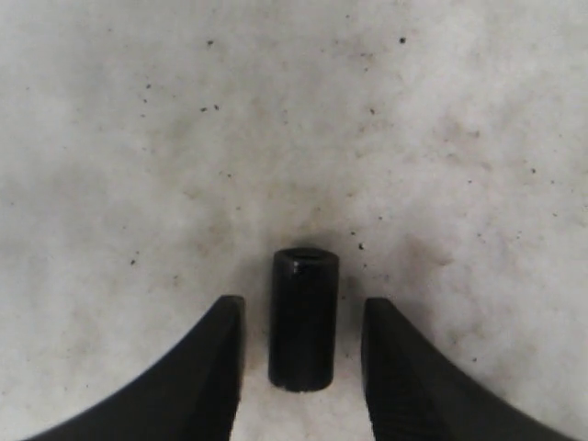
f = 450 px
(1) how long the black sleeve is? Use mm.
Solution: Maybe 38 millimetres.
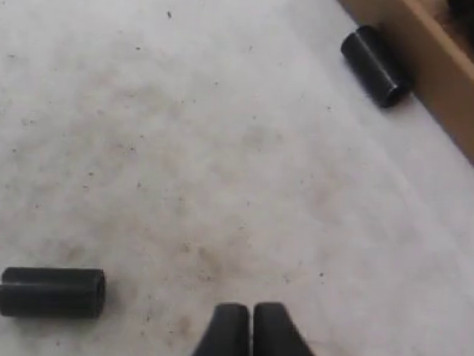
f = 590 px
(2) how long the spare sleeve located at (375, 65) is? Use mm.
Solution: Maybe 36 millimetres.
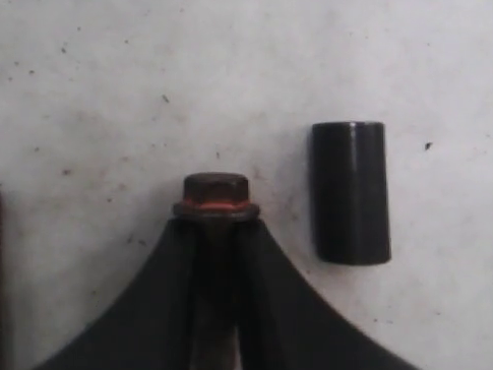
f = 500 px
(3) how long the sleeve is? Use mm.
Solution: Maybe 34 millimetres.
